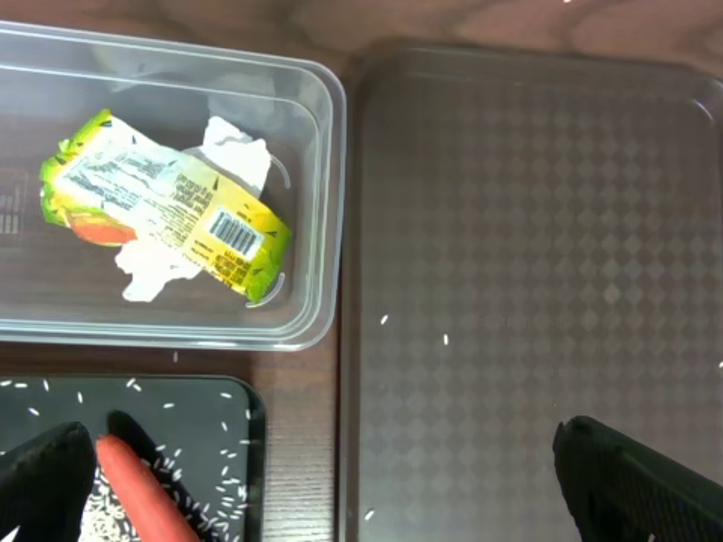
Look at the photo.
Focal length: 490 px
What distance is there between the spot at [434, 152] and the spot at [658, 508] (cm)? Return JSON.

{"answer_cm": 28.9}

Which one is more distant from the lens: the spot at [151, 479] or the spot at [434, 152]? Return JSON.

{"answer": "spot at [434, 152]"}

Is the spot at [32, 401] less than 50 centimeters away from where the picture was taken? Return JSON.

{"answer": true}

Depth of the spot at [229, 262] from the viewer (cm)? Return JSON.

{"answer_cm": 27.0}

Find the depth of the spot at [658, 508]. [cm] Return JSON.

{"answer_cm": 7.1}

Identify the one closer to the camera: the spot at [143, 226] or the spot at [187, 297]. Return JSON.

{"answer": "spot at [143, 226]"}

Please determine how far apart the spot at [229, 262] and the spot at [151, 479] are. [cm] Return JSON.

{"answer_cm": 13.3}

